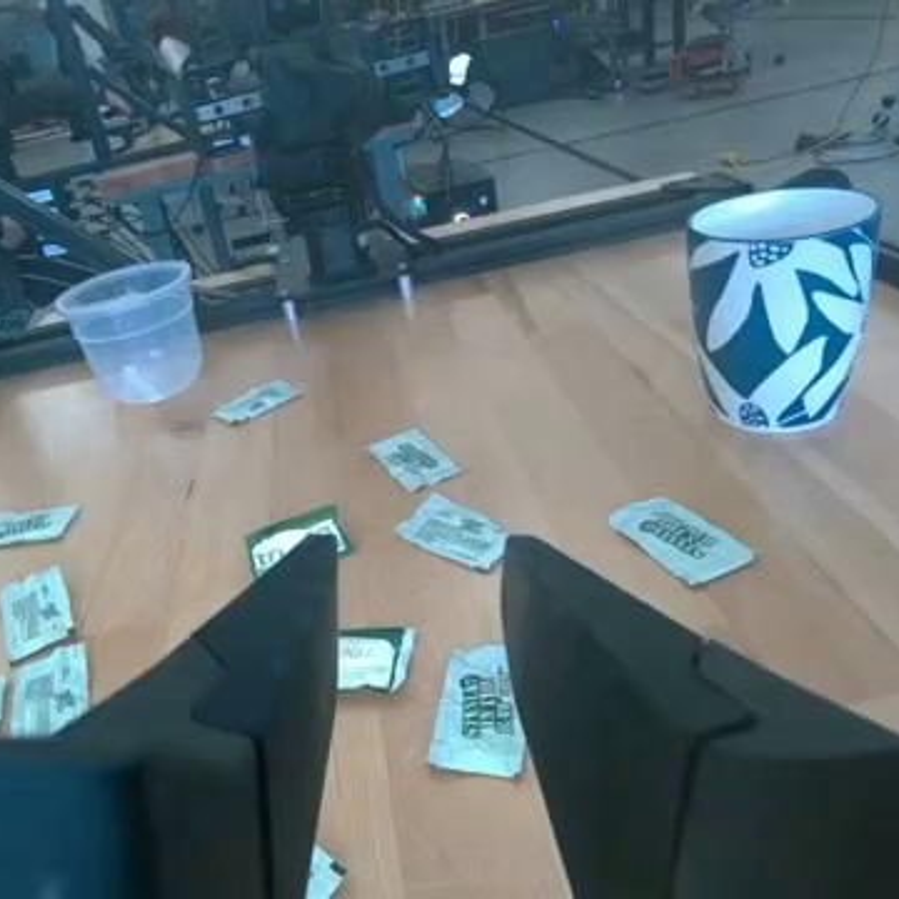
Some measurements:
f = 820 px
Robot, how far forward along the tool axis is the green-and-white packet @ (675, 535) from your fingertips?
23.2 cm ahead.

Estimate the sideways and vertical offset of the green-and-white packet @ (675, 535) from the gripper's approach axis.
Move 13.6 cm to the right and 11.0 cm down.

